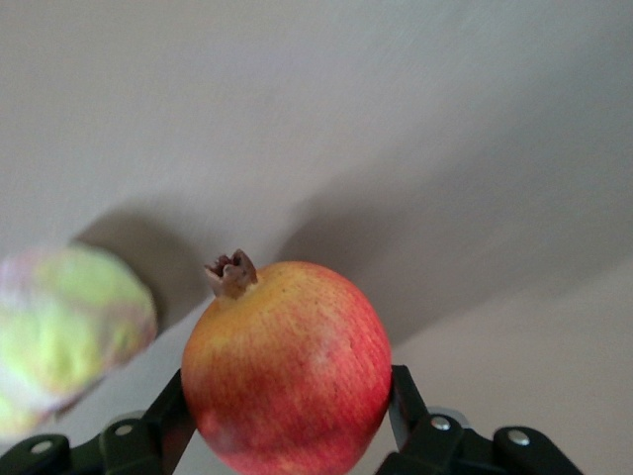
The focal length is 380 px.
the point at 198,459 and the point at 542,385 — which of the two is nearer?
the point at 542,385

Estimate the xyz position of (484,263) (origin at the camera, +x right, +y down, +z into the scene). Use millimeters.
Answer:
(77, 11, 178)

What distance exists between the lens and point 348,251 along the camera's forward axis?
179 mm

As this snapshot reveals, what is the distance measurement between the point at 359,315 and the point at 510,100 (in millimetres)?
111

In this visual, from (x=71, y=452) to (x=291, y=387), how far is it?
0.063 m

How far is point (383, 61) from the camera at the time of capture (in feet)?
0.512

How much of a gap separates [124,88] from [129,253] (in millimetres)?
75

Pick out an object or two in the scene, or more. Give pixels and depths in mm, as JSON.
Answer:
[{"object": "round red-orange fruit", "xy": [287, 366], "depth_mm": 109}]

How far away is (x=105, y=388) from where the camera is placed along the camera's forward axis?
208 millimetres

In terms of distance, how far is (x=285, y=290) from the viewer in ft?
0.403

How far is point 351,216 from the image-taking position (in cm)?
17.5

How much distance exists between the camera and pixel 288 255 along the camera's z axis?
0.181 metres

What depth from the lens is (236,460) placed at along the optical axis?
0.113 meters

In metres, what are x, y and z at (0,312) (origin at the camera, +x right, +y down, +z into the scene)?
(-0.109, 0.025, 0.130)

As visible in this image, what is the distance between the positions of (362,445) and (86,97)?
17.7 centimetres

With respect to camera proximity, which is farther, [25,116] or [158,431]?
[25,116]

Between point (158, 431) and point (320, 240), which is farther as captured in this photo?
point (320, 240)

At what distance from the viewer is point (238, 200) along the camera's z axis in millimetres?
175
